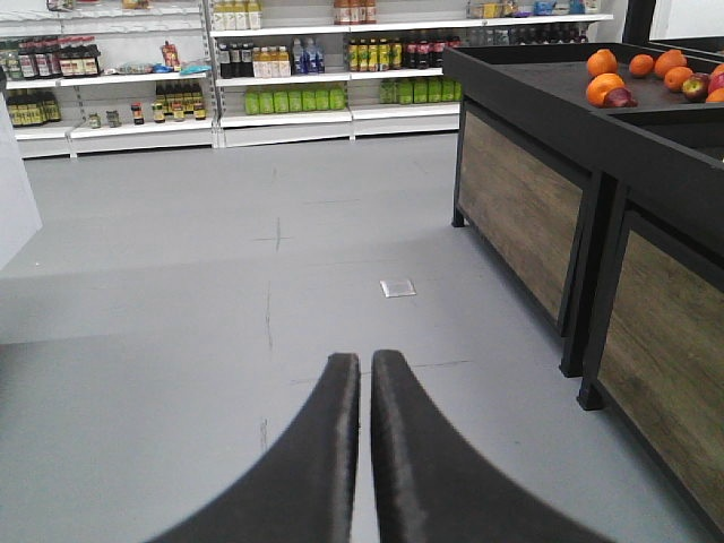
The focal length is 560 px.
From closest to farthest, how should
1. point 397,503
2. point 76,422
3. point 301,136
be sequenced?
point 397,503
point 76,422
point 301,136

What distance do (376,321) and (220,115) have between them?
2674mm

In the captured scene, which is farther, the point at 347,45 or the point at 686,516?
the point at 347,45

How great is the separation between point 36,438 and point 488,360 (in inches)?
48.55

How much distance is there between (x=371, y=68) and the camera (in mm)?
3916

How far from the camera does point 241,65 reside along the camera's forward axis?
3.841 m

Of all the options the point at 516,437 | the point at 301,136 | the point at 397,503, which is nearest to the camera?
the point at 397,503

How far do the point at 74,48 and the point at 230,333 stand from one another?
2790mm

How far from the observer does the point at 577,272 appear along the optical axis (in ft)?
4.749

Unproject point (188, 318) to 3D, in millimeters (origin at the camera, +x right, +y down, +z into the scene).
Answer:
(-587, 223, 1929)

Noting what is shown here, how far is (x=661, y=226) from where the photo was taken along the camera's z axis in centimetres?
108.9

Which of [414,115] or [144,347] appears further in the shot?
[414,115]

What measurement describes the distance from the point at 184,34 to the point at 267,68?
0.672 metres

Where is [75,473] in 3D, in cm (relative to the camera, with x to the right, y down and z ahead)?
(-67.3, 52.2, 134.0)

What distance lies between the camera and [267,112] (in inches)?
157.37

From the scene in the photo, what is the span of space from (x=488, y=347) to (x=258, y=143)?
105.06 inches

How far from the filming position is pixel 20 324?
1.934 metres

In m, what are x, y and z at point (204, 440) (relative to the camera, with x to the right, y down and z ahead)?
(-0.390, 0.471, 1.418)

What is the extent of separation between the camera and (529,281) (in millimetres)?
1767

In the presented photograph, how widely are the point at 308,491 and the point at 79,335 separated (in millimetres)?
2023

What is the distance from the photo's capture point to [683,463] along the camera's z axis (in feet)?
3.513

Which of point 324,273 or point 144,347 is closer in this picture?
point 144,347

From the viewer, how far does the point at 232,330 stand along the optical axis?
1852 mm
